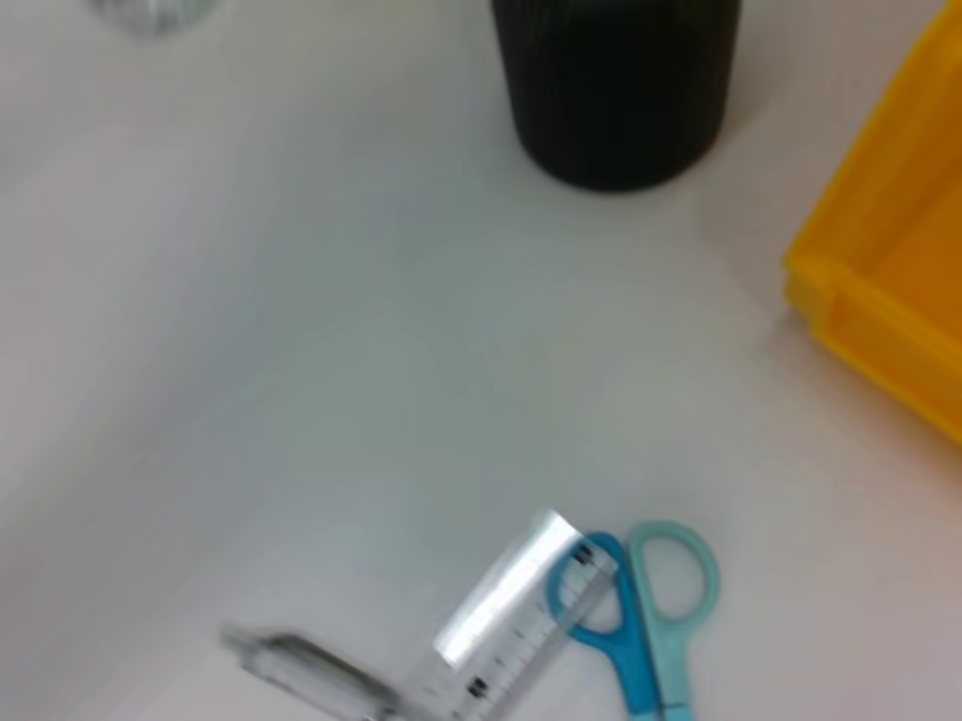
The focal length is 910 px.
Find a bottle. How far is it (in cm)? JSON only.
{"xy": [617, 81], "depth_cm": 27.6}
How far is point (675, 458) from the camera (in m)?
0.300
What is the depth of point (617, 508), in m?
0.297
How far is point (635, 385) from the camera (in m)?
0.310
